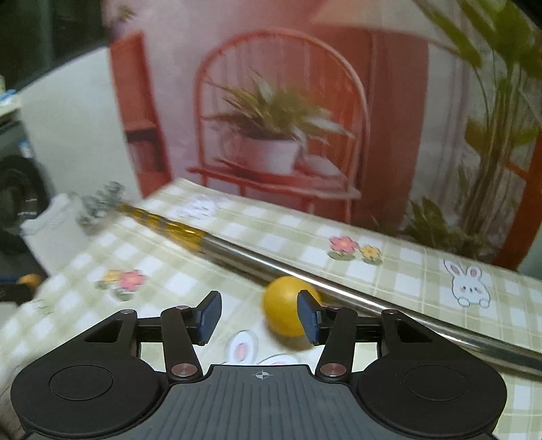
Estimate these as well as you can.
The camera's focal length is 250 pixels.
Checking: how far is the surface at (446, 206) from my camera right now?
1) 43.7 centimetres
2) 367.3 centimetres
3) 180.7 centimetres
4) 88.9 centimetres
1
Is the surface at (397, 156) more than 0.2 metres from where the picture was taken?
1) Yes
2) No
1
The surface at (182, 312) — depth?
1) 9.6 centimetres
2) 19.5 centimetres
1
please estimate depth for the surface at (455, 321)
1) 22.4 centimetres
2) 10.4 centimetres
1
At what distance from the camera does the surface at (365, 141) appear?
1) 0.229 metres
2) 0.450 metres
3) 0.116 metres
2
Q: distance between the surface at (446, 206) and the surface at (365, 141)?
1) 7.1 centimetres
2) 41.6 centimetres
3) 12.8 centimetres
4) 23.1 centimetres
4
